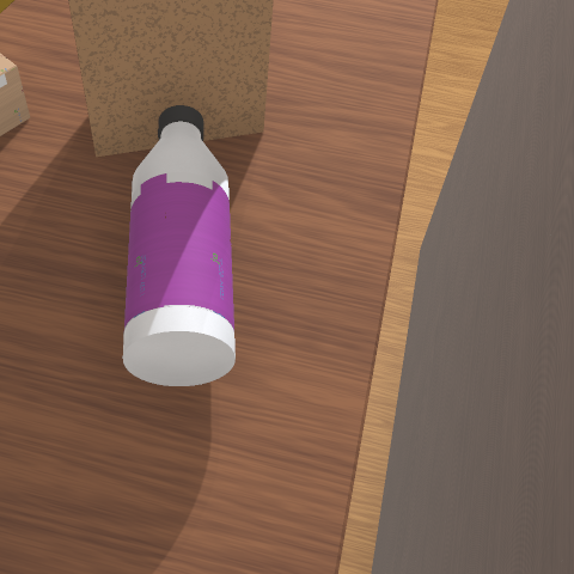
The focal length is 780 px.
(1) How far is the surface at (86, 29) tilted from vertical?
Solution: Roughly 0°.
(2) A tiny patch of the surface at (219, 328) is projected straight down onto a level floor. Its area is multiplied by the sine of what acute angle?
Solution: Roughly 43°.
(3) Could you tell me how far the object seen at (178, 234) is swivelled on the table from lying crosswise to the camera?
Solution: Roughly 86°.
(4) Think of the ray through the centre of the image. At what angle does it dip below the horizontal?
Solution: Roughly 55°.
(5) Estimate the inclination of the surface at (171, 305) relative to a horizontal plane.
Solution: Roughly 6°.
